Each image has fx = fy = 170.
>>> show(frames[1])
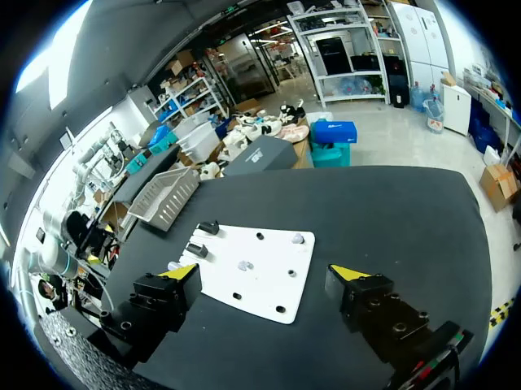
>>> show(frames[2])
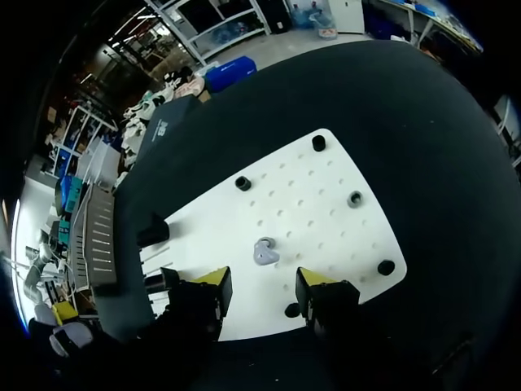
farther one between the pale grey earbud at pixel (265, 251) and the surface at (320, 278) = The pale grey earbud at pixel (265, 251).
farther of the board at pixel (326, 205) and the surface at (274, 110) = The surface at (274, 110).
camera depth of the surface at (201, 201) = 0.18 metres.
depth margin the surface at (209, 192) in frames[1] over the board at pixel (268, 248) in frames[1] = 0.23 metres.
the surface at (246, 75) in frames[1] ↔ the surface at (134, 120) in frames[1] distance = 3.40 metres.
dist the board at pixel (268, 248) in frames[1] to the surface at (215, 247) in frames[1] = 0.12 metres.
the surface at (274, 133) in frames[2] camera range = 0.18 metres.
